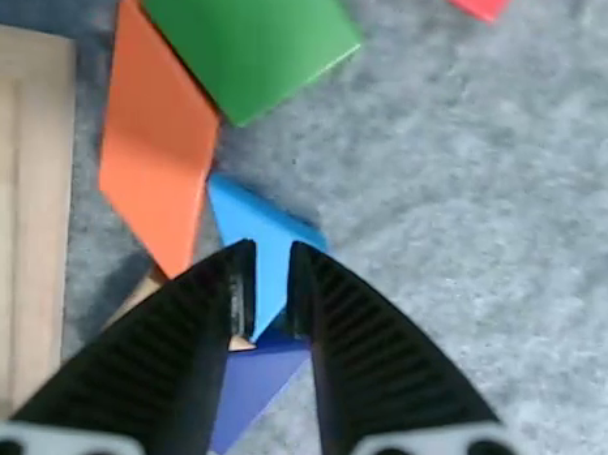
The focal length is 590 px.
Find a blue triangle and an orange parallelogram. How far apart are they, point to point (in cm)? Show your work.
Blue triangle: pixel (255, 214), depth: about 14.0 cm
Orange parallelogram: pixel (159, 142), depth: about 13.6 cm
Offset across the image: about 2.8 cm
Depth offset = 14.0 - 13.6 = 0.4 cm
Total distance = sqrt(offset across the image^2 + depth offset^2) = sqrt(2.8^2 + 0.4^2) = 2.8 cm
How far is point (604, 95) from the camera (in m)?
0.139
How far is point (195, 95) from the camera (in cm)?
13.2
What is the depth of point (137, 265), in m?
0.157
